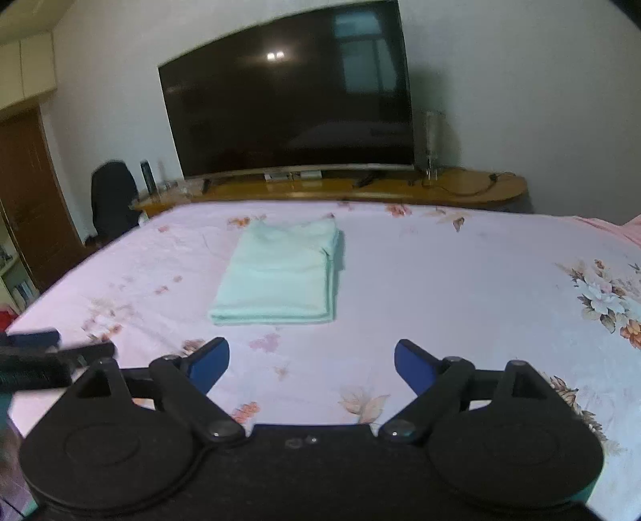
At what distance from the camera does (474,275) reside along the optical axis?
392mm

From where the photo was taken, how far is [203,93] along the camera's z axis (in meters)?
1.093

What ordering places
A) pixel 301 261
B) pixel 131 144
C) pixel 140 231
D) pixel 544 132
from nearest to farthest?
pixel 301 261
pixel 140 231
pixel 544 132
pixel 131 144

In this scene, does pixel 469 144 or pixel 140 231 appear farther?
pixel 469 144

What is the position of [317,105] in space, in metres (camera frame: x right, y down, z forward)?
(0.009, -0.633, 0.997)

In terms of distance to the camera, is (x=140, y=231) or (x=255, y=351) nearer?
(x=255, y=351)

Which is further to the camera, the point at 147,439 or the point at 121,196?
the point at 121,196

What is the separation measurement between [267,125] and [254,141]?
0.097 m

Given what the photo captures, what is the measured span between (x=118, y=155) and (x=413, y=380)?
2.452 meters

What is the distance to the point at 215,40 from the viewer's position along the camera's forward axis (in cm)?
92.7

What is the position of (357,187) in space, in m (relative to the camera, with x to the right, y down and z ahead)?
(0.155, -0.311, 1.043)

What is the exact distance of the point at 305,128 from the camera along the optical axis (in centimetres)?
106.7

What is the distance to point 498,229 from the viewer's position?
0.510 m

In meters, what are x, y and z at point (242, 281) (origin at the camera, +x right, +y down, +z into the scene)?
(-0.119, 0.014, 0.473)

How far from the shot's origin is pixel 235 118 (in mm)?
1125

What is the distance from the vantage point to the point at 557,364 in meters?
0.233

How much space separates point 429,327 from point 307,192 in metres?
0.858

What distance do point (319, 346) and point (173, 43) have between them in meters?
1.853

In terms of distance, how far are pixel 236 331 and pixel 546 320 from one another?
408 mm

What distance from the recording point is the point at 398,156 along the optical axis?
1008 mm

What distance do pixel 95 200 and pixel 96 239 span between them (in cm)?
36.8

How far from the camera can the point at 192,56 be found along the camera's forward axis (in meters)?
0.993

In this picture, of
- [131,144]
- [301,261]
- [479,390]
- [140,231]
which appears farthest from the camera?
[131,144]
